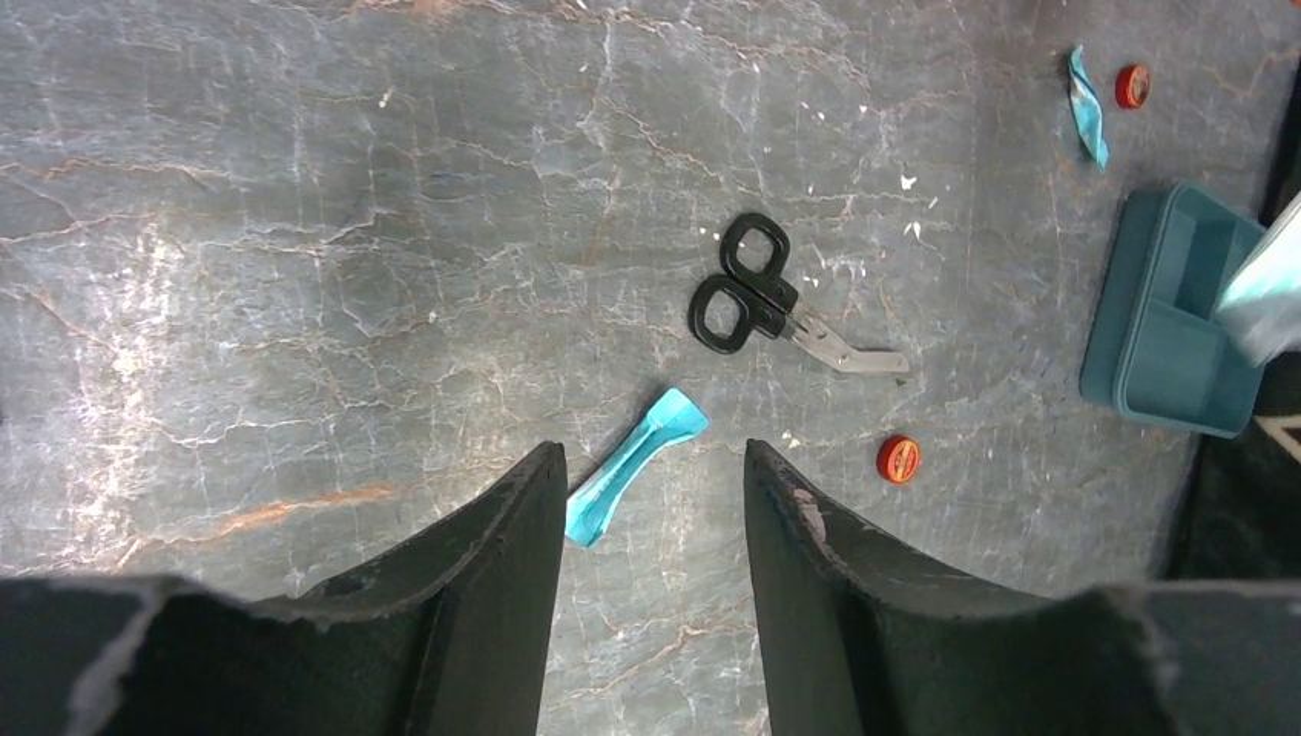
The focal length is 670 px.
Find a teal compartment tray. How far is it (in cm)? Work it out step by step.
Location: (1168, 371)
Endpoints: (1158, 424), (1214, 199)
Apparent size = √((1214 - 1158)² + (424 - 199)²) = 232 px
Actual size ≈ 17.1 cm
Depth = focal length · actual size / apparent size = 670 · 17.1 / 232 = 49.4 cm
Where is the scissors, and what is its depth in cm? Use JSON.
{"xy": [766, 298], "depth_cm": 29.6}
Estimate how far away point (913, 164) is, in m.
0.333
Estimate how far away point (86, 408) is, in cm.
18.9
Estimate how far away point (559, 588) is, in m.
0.276
